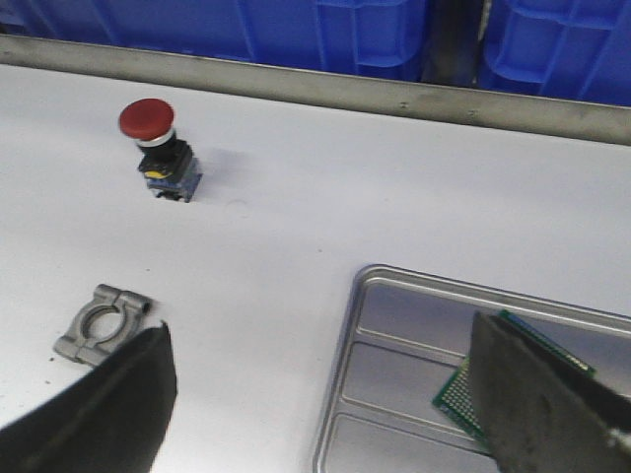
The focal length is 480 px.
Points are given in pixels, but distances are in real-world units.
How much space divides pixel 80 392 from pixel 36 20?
1.617 ft

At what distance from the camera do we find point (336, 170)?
0.396 metres

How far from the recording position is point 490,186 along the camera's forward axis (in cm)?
37.6

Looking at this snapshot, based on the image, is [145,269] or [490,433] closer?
[490,433]

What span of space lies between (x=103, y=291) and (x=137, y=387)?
26.0 cm

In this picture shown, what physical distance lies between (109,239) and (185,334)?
0.105 metres

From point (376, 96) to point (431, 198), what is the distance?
0.109 meters

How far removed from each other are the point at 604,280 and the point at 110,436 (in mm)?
330

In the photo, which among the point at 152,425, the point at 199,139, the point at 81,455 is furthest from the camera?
the point at 199,139

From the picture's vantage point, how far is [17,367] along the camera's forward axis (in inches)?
12.38

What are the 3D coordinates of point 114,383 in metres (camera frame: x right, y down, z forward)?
(-0.035, 0.028, 0.087)

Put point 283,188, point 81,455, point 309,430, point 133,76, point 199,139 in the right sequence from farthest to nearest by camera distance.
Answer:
point 133,76 > point 199,139 > point 283,188 > point 309,430 > point 81,455

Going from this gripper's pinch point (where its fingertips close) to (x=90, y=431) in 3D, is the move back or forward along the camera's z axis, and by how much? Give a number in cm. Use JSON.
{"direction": "back", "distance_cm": 4.0}

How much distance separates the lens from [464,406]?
278 mm

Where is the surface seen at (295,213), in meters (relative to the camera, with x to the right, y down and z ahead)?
(-0.013, -0.009, 0.373)

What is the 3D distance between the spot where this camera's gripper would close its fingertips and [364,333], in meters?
0.198

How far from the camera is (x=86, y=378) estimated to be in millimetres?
88

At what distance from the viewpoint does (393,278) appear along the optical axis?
32.9 cm

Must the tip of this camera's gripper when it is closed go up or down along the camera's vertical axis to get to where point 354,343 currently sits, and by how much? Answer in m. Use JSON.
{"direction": "down", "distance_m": 0.042}

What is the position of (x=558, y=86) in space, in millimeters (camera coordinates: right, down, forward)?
(190, -108, 379)

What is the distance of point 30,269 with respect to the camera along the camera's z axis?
0.359 m

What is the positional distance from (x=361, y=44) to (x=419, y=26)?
0.158 feet

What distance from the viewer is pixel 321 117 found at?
1.426ft

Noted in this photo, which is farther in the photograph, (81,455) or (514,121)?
(514,121)

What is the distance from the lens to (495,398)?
10.1cm

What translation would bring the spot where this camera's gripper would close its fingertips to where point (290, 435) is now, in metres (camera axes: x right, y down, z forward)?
(-0.016, 0.088, 0.163)

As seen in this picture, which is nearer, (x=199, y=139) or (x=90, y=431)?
(x=90, y=431)
